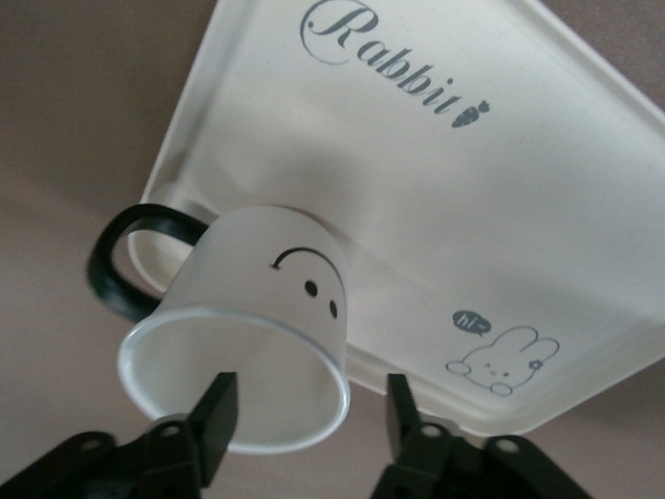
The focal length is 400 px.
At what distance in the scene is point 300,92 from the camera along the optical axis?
0.177m

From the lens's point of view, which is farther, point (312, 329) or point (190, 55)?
point (190, 55)

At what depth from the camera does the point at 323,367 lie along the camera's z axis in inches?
7.73

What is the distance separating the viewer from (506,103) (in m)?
0.174

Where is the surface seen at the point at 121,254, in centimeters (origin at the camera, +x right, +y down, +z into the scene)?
(-12.9, 0.0, 24.1)

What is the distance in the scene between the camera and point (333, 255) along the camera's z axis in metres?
0.206

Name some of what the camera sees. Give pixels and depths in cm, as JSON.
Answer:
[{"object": "white smiley cup", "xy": [266, 291], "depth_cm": 15.2}]

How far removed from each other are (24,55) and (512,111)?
0.218 m

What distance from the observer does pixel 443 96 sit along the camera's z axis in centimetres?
17.4

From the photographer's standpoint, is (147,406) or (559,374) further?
(559,374)

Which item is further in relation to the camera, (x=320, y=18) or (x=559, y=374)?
(x=559, y=374)

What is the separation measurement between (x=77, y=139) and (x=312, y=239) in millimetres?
128

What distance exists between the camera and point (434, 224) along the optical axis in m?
0.212

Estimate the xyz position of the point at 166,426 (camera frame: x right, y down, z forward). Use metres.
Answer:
(-0.048, 0.049, 0.114)

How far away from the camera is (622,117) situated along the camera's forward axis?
0.573 ft

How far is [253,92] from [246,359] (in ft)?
0.442

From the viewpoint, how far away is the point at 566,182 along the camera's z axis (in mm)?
194

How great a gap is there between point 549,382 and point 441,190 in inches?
6.78
